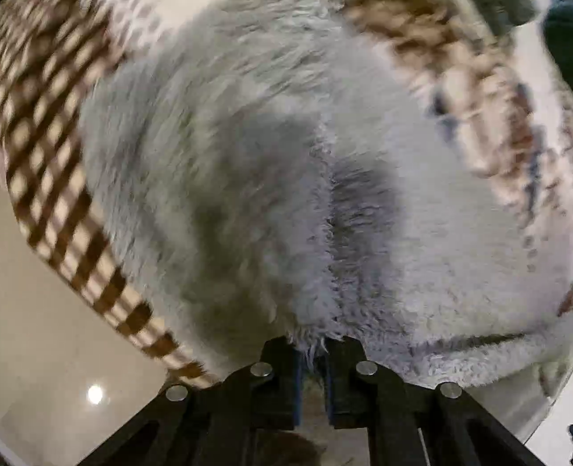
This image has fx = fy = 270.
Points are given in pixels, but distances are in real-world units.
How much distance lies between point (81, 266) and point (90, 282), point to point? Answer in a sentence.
The 3D distance between point (81, 266) and point (90, 282) comes to 1.3 centimeters.

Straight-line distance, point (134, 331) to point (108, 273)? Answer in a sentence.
In the real scene, point (134, 331) and point (108, 273) are separated by 4.8 centimeters, point to point.

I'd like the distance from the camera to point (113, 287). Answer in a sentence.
The image puts point (113, 287) at a depth of 16.2 centimeters.

